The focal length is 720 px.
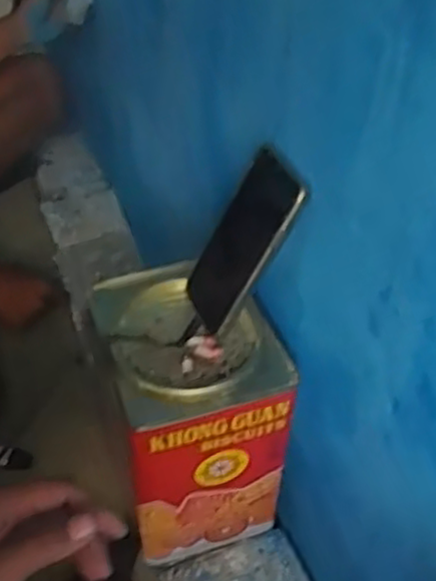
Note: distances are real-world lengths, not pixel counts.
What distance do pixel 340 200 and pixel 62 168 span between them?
2.707ft

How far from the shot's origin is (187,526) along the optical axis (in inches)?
26.12

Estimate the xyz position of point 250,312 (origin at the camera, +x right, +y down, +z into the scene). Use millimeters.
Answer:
(27, 19, 627)

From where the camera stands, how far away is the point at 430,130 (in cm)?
38.2

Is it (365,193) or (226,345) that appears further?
(226,345)

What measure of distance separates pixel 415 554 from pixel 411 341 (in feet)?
0.507

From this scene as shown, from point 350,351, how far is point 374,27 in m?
0.216

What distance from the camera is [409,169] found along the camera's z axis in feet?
1.326

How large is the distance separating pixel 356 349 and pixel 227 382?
114mm

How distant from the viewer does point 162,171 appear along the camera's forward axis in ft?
3.474

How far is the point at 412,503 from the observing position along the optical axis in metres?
0.479

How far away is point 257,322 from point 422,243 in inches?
9.31

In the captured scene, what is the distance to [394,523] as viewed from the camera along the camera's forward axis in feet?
1.654

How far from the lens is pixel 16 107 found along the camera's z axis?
3.759 ft

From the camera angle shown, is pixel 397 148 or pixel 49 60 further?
pixel 49 60

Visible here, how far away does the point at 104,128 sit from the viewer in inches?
45.72

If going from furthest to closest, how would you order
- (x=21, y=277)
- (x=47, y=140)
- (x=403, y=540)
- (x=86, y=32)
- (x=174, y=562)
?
(x=47, y=140) → (x=86, y=32) → (x=21, y=277) → (x=174, y=562) → (x=403, y=540)

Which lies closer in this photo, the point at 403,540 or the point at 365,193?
the point at 365,193

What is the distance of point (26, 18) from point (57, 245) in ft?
1.076

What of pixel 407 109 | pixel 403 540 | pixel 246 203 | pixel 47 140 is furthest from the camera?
pixel 47 140

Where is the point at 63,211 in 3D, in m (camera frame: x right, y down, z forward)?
(-0.241, -0.122, 1.123)

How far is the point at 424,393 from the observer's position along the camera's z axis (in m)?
0.441

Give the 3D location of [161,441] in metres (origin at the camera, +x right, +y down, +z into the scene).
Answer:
(-0.044, 0.118, 0.558)
